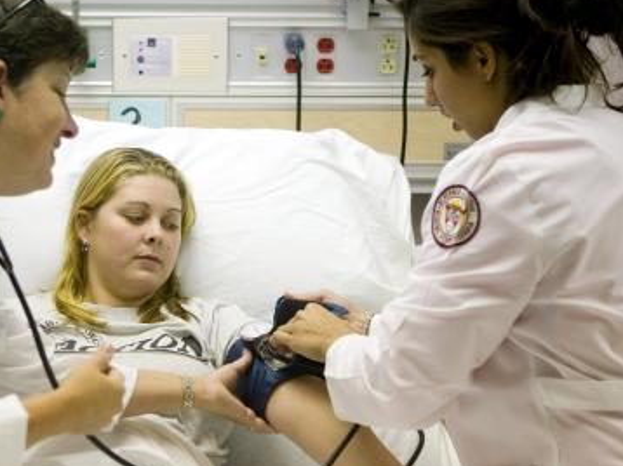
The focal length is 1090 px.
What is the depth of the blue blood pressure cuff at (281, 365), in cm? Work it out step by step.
Edges: (242, 403), (343, 306)
Actual span ~ 23.3 cm
Span in pixels = sqrt((343 - 242)**2 + (403 - 306)**2) = 140 px
Distance = focal length * actual span / span in pixels = 1090 * 23.3 / 140 = 181.4 cm
